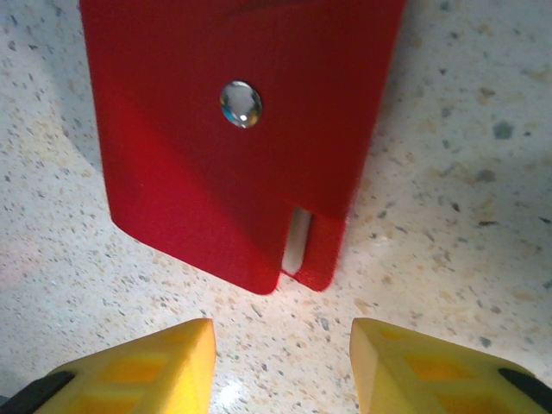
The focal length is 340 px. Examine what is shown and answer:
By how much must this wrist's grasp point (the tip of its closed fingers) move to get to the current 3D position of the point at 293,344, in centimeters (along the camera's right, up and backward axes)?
(0.5, -1.5, -3.2)

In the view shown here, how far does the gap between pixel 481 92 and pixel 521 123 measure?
1.0cm

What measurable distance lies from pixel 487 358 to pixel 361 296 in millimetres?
40

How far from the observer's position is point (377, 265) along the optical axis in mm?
96

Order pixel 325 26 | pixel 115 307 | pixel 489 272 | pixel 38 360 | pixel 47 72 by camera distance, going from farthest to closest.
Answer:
pixel 38 360 → pixel 115 307 → pixel 47 72 → pixel 489 272 → pixel 325 26

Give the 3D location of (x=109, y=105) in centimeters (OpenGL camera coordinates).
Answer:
(-4.7, 2.9, -9.4)

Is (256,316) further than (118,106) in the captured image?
Yes

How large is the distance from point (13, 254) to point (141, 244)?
4.63 inches

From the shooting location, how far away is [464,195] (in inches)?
3.07

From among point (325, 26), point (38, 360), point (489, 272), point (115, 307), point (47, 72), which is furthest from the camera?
point (38, 360)

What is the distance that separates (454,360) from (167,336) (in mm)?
62

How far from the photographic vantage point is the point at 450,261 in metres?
0.09

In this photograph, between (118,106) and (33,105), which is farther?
(33,105)

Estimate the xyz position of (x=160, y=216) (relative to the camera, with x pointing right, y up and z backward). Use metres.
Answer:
(-0.037, -0.002, -0.107)

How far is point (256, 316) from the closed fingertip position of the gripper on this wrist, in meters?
0.04

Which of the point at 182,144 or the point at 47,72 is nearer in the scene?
the point at 182,144

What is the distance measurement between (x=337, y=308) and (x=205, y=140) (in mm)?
66

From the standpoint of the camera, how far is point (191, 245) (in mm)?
108

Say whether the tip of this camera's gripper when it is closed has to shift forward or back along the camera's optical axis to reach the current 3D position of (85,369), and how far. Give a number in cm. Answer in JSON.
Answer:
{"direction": "back", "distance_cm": 2.8}

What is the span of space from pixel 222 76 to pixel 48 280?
0.599 ft

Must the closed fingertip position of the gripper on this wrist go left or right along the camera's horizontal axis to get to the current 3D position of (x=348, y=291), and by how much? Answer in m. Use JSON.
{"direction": "right", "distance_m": 0.021}

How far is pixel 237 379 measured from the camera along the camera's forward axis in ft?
0.49

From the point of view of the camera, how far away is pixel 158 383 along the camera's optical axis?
6.0 centimetres

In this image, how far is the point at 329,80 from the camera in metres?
0.07

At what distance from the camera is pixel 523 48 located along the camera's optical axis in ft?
0.21

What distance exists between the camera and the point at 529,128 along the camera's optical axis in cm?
6.7

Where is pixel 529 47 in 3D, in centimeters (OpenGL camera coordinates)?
(4.7, 3.0, -6.2)
